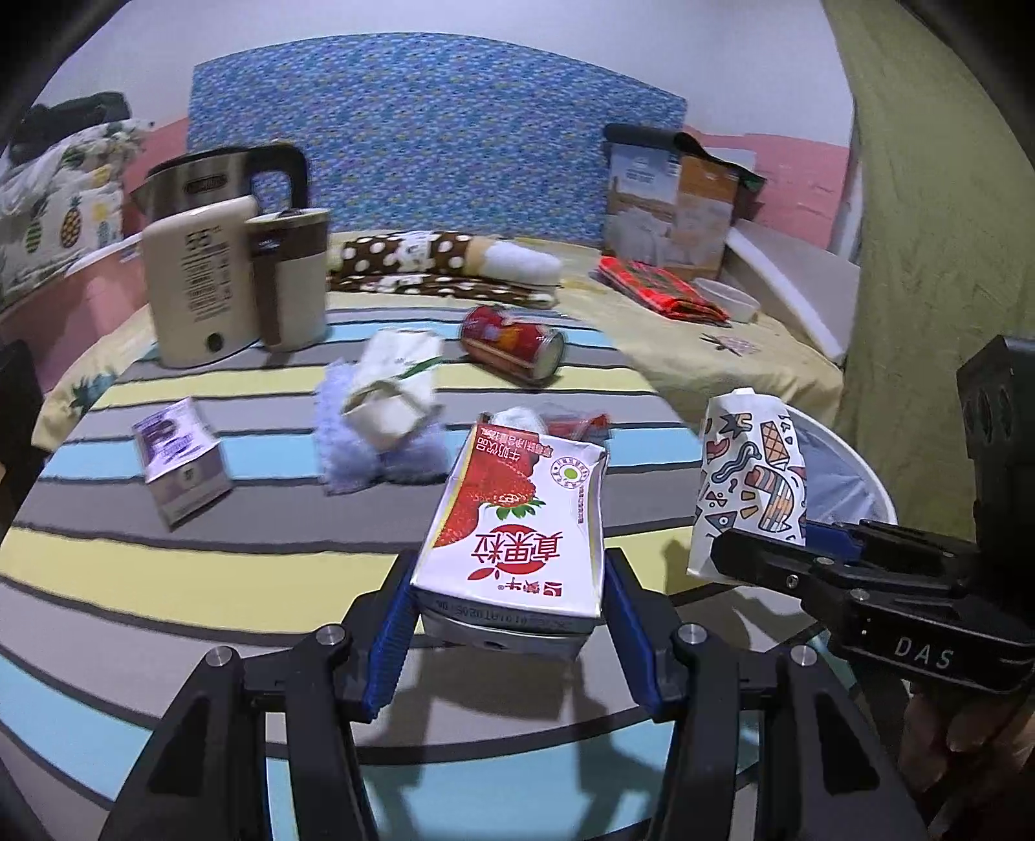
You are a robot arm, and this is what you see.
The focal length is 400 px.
gripper opening for the red-print carton near (512, 553) (inches): 1.9
gripper opening for the red can (inches): 1.8
the red can end-to-end length (inches): 3.6
viewer distance to the red can (inches): 12.3
Euclidean the red can near (526, 351)–the red-print carton near (512, 553) (inches): 9.2
